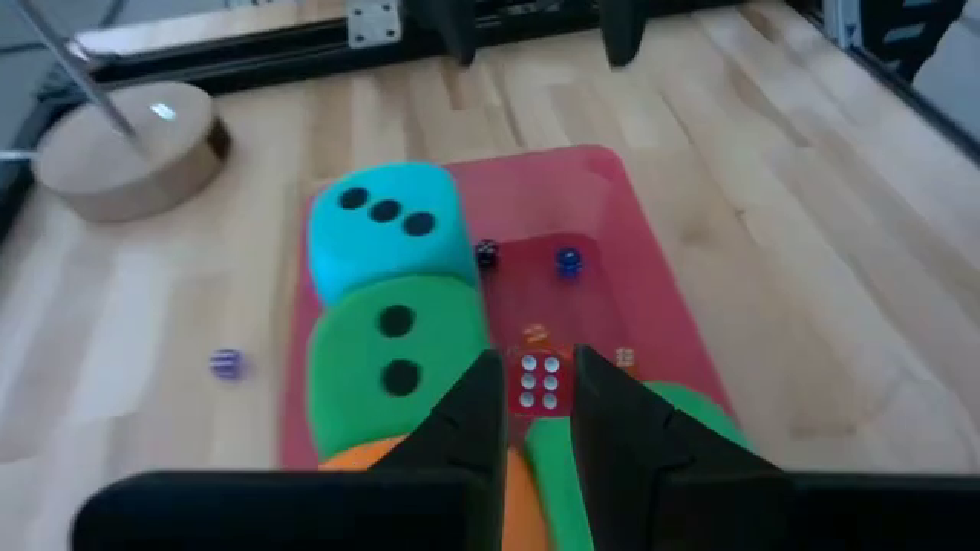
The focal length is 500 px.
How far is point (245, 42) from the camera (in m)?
0.50
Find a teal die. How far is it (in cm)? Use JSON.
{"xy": [386, 216], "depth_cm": 25.3}
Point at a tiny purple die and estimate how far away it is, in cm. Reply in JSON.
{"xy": [225, 358], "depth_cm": 29.3}
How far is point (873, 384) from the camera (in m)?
0.27
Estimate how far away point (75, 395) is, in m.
0.30
